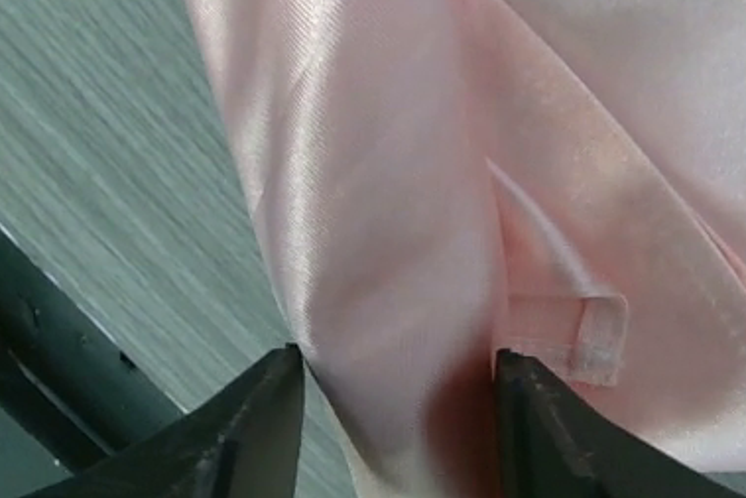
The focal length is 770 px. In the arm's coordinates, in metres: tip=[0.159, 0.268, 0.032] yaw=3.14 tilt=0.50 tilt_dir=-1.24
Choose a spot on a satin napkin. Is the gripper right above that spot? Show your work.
Satin napkin: pixel (642, 99)
Where the gripper would land: (401, 373)
Offset right in the picture ≈ 0.041 m
Offset up in the picture ≈ 0.051 m
Picture right, in the arm's axes = (cos(yaw), sin(yaw)) = (cos(3.14), sin(3.14)) = (-1.000, 0.002)
Picture up, in the arm's axes = (-sin(yaw), cos(yaw)) = (-0.002, -1.000)
Move = offset right × picture right + offset up × picture up = 0.041 × (-1.000, 0.002) + 0.051 × (-0.002, -1.000) = (-0.041, -0.051) m
New position = tip + move = (0.159, 0.268) + (-0.041, -0.051) = (0.118, 0.217) m
Distance to move = √((-0.041)² + (-0.051)²) = 0.065 m
Lined up (within 0.02 m)? 0.065 ≥ 0.02, so no
